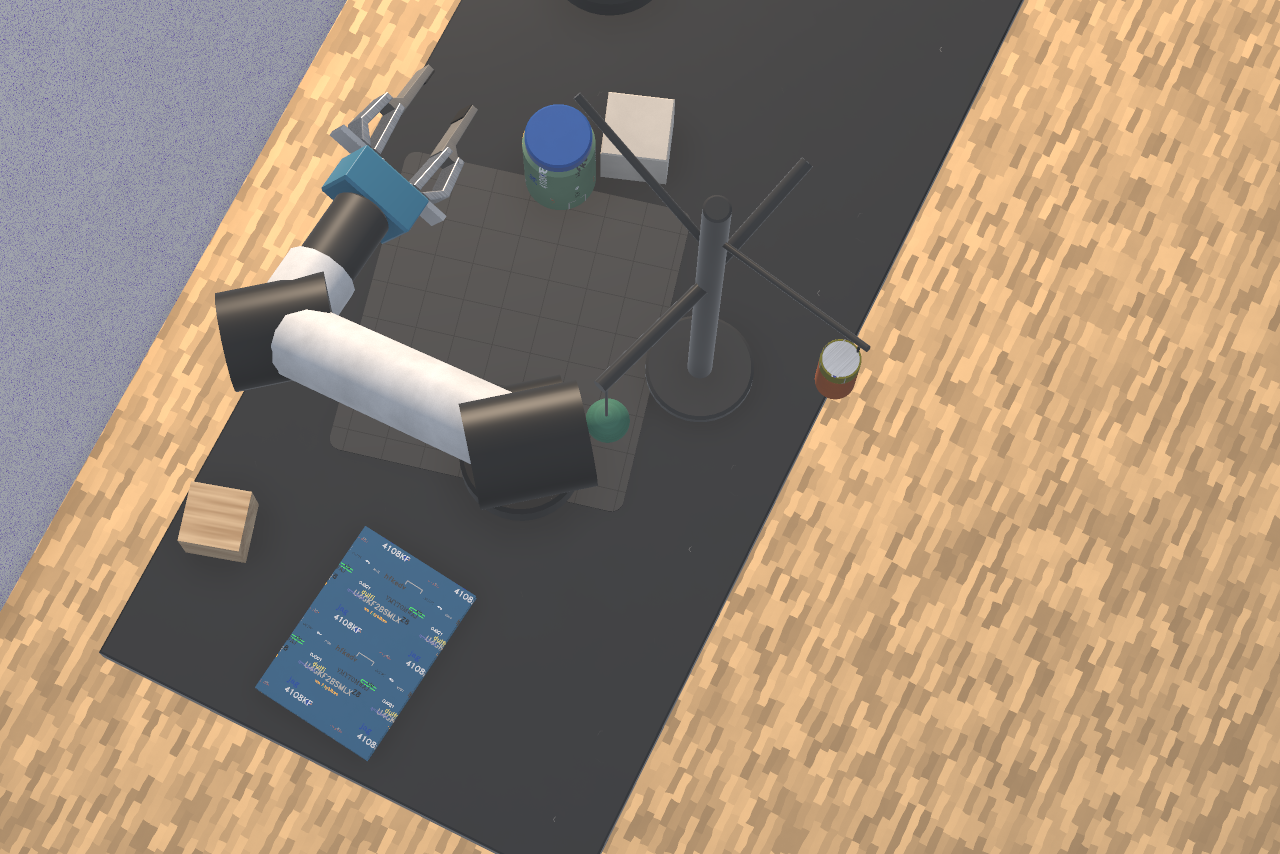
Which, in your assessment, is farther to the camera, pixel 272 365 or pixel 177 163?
pixel 177 163

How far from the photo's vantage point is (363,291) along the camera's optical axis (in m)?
2.610

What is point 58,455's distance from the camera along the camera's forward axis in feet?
10.965

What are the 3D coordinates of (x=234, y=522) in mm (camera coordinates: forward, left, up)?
(2498, 374, -88)

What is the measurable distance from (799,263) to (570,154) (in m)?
0.259

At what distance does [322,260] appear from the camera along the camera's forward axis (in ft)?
7.696

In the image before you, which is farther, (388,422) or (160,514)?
(160,514)

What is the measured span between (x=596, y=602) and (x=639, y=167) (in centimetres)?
49.0

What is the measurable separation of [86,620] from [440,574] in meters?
1.020

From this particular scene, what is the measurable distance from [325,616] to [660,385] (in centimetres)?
38.3

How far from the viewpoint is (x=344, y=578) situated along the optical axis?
8.287ft

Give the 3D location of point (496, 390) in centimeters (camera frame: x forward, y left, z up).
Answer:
(217.3, 11.5, 2.9)

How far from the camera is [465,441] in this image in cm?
216.0

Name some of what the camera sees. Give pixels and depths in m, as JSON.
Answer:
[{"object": "ball", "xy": [608, 423], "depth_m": 2.400}, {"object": "battery", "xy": [837, 369], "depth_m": 2.147}]

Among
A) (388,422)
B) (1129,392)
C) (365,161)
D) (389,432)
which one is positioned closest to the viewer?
(388,422)

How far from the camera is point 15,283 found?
2.929m

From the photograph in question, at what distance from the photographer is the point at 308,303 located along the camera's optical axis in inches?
90.86

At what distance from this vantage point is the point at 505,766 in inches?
98.11
